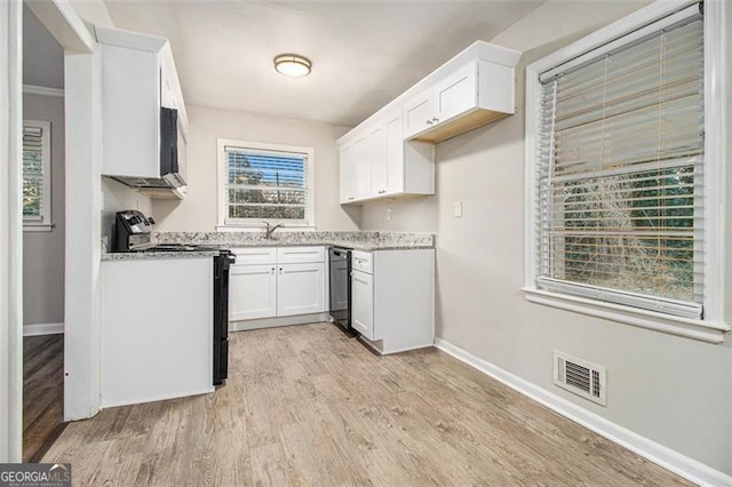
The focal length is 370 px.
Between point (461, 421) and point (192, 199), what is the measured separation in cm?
359

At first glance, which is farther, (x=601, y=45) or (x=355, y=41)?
(x=355, y=41)

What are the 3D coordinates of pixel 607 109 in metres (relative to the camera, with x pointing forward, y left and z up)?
(1.94, -1.27, 0.71)

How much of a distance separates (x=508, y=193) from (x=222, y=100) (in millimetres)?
3099

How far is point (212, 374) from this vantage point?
238cm

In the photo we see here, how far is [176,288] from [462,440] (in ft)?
6.09

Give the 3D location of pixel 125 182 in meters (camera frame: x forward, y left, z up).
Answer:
(2.67, 1.74, 0.44)

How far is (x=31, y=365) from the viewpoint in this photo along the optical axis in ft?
9.18

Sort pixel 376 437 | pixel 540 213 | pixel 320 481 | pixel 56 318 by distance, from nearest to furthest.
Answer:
pixel 320 481, pixel 376 437, pixel 540 213, pixel 56 318

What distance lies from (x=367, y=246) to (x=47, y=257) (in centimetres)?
316

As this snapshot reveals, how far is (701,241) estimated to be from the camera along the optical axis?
1.56m

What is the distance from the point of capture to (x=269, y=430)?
1.95 metres

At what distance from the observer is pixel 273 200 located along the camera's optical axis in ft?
15.1

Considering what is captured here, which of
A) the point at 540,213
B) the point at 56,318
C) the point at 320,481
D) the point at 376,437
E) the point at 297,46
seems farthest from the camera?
the point at 56,318

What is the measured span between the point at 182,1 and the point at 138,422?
2.49m

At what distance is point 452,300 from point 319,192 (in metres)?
2.38

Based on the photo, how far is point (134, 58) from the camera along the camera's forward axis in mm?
2201

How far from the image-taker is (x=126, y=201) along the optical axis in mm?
2854

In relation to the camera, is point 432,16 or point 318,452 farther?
point 432,16

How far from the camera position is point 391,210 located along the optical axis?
4.16m

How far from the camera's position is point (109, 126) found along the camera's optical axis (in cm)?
217

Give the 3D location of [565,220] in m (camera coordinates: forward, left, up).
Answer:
(2.20, -1.19, 0.14)

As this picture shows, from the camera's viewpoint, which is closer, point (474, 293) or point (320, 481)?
point (320, 481)
